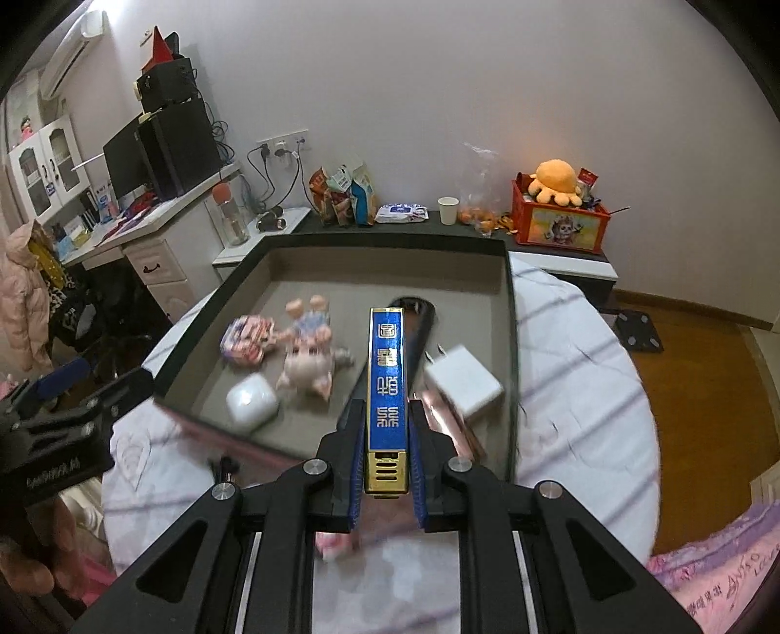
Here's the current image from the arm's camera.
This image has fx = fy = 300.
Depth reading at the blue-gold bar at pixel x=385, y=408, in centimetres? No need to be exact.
11 cm.
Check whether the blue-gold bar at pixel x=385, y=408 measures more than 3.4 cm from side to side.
Nope.
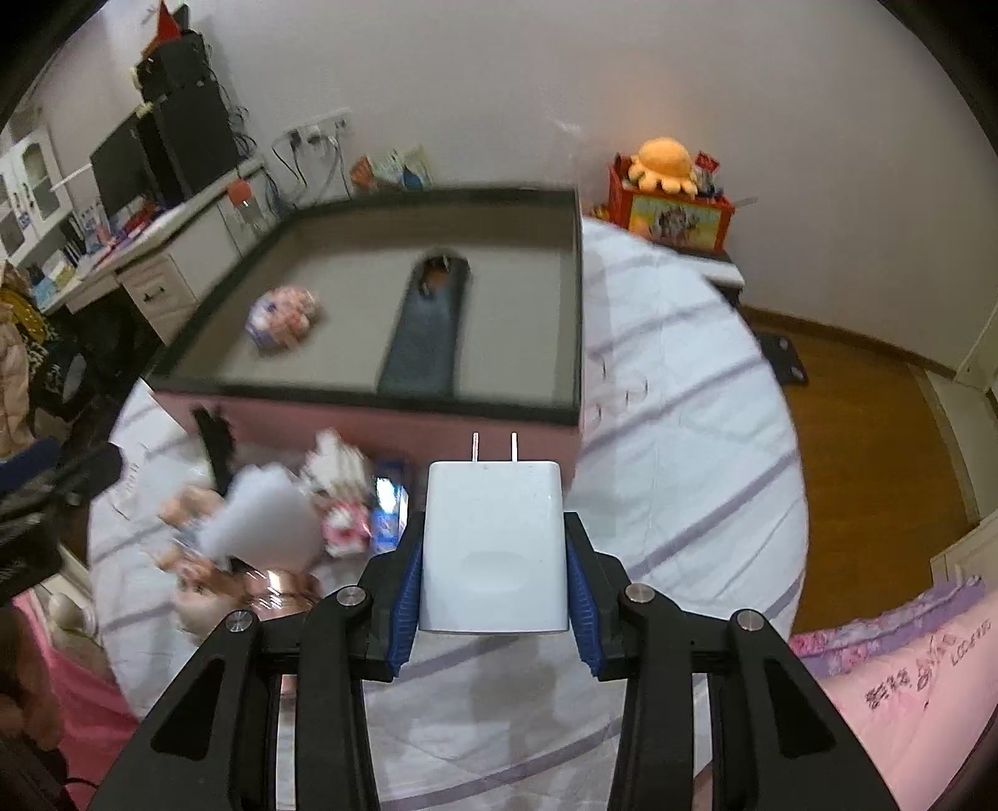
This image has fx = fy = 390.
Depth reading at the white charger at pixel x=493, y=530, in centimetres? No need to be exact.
10 cm.
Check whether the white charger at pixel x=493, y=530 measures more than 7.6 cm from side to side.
Nope.
